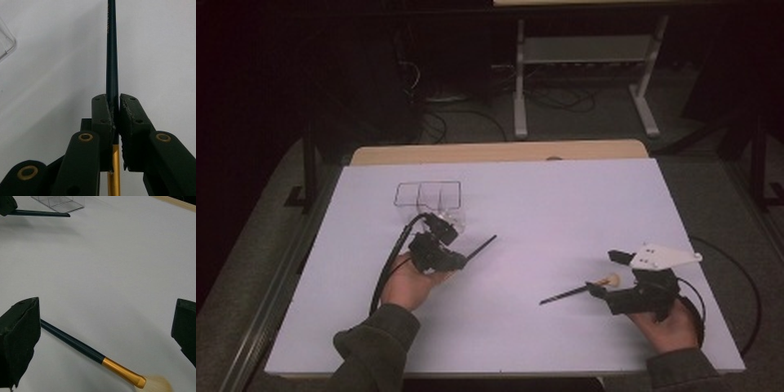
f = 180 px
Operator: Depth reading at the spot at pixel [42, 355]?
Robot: 0.153 meters
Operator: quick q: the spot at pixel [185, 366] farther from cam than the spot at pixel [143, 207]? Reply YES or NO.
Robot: NO
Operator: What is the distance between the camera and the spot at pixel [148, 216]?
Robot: 0.345 meters
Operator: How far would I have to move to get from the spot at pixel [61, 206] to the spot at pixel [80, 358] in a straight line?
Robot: 0.308 meters
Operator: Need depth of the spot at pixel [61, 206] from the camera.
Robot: 0.350 meters
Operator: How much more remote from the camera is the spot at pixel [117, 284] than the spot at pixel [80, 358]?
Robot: 0.063 meters
